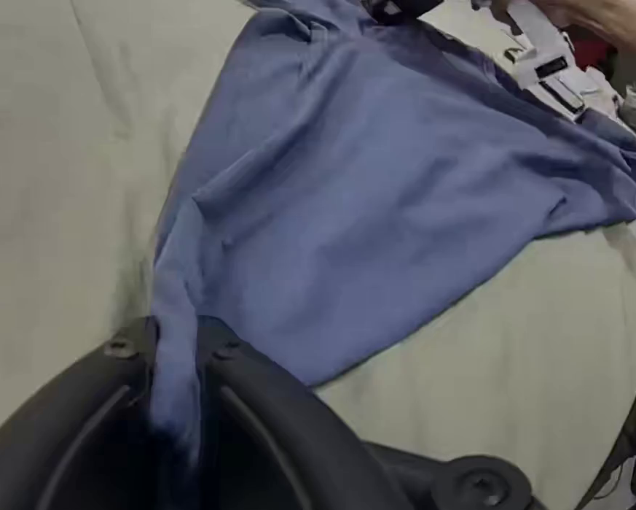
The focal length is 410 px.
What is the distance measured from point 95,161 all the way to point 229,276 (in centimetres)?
10.5

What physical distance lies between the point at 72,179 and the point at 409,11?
0.436m

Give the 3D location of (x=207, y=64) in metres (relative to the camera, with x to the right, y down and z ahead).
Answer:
(-0.082, -0.148, 0.291)

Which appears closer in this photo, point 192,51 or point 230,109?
point 230,109

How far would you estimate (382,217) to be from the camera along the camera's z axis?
237 mm

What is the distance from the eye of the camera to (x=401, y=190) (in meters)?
0.254

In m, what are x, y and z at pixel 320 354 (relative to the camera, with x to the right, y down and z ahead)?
(0.003, 0.039, 0.164)

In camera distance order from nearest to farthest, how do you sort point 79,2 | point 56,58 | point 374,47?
point 56,58
point 79,2
point 374,47

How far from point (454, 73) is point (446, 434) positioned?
0.374 metres

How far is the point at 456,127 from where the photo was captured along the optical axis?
0.333m

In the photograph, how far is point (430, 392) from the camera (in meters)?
0.196

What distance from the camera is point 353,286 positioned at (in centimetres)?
18.7

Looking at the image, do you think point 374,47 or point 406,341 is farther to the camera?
point 374,47

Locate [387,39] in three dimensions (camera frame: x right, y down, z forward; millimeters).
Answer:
(92, -231, 426)

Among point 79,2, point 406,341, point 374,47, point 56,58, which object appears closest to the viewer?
point 406,341

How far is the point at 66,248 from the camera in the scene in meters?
0.162

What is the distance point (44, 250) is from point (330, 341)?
0.424ft

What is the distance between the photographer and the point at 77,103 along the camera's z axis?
0.215m

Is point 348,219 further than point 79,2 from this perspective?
No

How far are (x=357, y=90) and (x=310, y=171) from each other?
0.136m

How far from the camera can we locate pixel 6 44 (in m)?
0.223

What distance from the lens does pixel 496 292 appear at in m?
0.241

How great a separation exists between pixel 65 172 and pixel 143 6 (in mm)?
248
